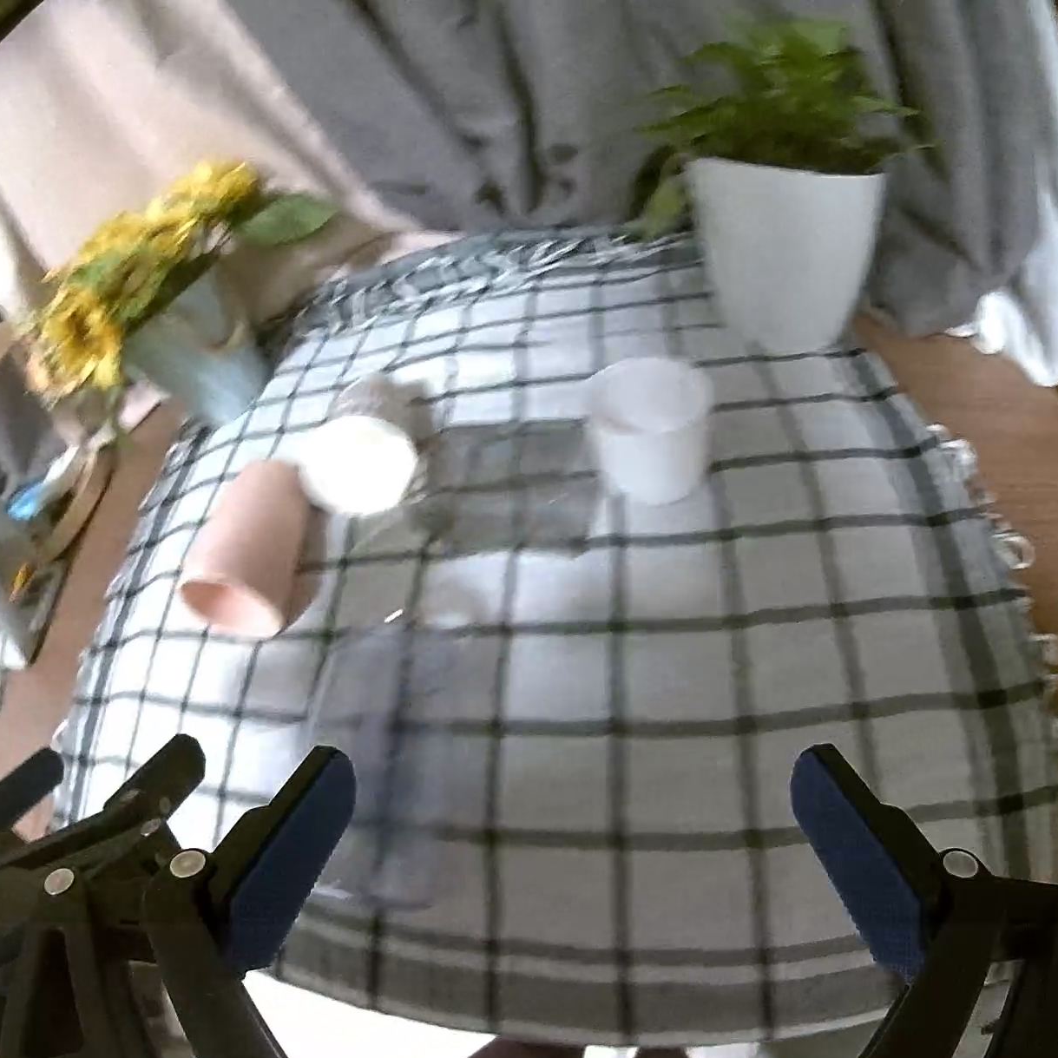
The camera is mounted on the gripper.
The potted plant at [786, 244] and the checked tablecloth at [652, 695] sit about 11.8 in from each other.
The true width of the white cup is 2.5 in.
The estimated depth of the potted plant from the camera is 10.9 in.
